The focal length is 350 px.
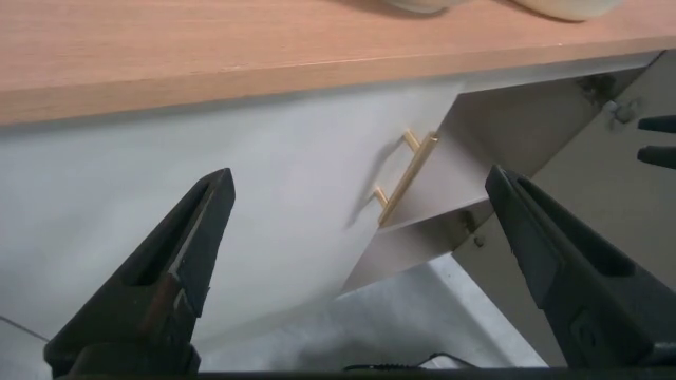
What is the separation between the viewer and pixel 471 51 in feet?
0.719

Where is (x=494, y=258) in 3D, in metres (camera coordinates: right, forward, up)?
(0.382, 0.827, -0.156)

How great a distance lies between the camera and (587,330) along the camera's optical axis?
3.23 inches

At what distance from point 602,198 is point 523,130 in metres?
0.195

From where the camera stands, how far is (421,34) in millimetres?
219

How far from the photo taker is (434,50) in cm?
20.7

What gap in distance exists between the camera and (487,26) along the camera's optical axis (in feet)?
0.832

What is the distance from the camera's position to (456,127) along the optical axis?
2.580ft

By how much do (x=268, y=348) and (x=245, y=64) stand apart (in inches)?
29.99

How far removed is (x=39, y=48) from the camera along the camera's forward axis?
0.443ft

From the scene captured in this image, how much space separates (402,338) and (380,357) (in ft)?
0.266

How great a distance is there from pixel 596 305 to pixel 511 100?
731mm

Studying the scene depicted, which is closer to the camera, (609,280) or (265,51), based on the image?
(609,280)

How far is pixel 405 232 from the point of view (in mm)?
913

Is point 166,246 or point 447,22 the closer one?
point 166,246

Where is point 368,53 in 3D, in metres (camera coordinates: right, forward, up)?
(0.017, 0.187, 0.077)

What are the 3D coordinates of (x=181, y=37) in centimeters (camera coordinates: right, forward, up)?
(-7.3, 16.0, 7.4)

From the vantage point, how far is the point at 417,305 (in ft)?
3.131

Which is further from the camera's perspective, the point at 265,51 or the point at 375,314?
the point at 375,314

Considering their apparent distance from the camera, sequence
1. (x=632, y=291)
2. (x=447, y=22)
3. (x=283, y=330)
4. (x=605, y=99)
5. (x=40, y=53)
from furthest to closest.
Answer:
(x=283, y=330)
(x=605, y=99)
(x=447, y=22)
(x=40, y=53)
(x=632, y=291)

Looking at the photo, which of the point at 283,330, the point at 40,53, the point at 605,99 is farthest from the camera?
the point at 283,330

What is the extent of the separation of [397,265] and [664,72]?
0.605 meters

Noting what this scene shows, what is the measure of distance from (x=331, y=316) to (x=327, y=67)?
0.792m
